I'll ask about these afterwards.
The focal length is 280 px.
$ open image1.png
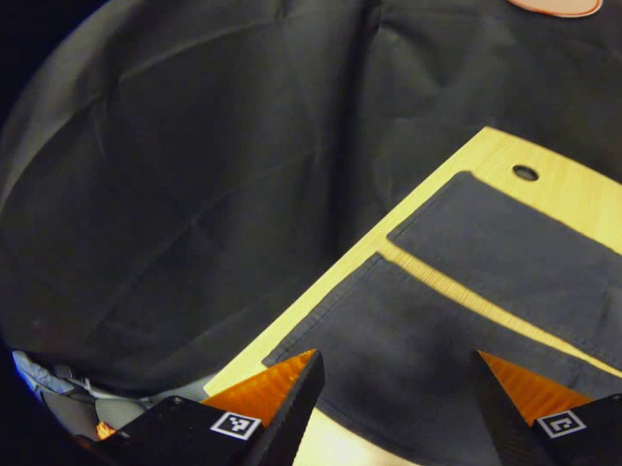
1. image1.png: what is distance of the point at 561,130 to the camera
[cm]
41
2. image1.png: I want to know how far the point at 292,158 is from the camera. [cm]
66
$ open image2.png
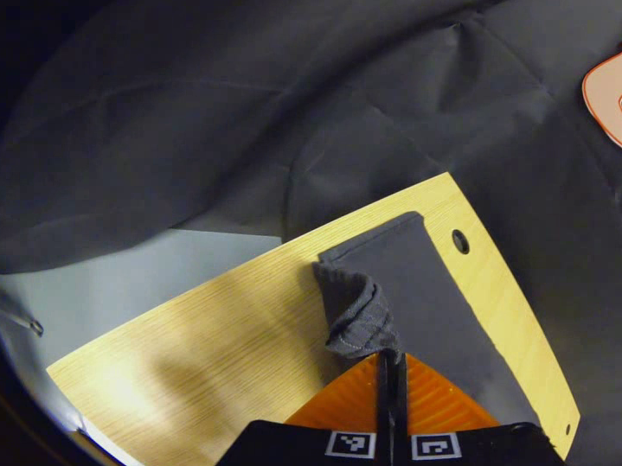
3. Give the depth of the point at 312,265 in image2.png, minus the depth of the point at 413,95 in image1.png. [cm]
-35
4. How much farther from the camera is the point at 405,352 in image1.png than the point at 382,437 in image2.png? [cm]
18
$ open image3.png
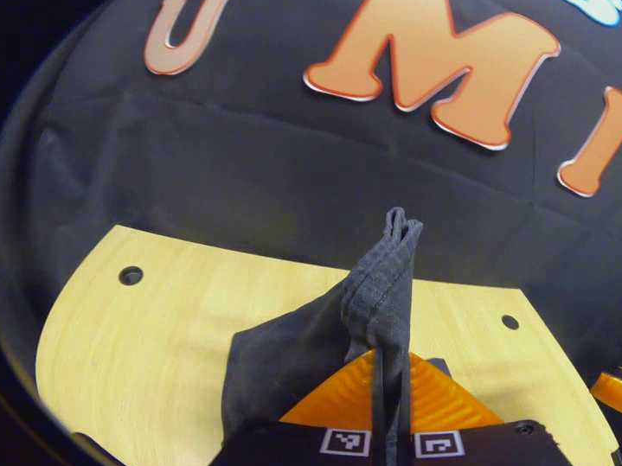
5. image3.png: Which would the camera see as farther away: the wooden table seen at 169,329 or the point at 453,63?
wooden table seen at 169,329
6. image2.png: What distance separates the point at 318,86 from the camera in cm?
55
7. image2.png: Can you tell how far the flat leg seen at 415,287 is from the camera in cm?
38
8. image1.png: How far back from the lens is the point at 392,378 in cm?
22
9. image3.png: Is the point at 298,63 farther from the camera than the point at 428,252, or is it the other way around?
point at 428,252
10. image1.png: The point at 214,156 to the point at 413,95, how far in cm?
56
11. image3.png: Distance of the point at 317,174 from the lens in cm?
48
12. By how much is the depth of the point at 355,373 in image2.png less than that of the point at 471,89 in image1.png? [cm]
43
